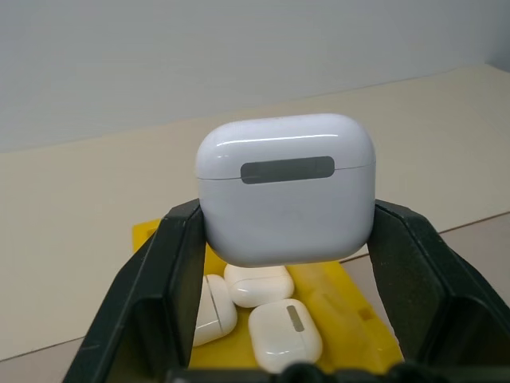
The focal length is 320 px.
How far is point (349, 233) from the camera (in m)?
0.086
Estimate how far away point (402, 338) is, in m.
0.072
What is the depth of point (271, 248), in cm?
8.7
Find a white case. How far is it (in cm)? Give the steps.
Position in the image: (288, 183)
Edge pixels: (200, 197), (373, 182)
Span in the image = √((373 − 200)² + (197 − 182)²) = 174 px
Physical span ≈ 4.7 cm
Depth = focal length × physical span ÷ span in the image = 320 × 4.7 ÷ 174 = 8.6 cm
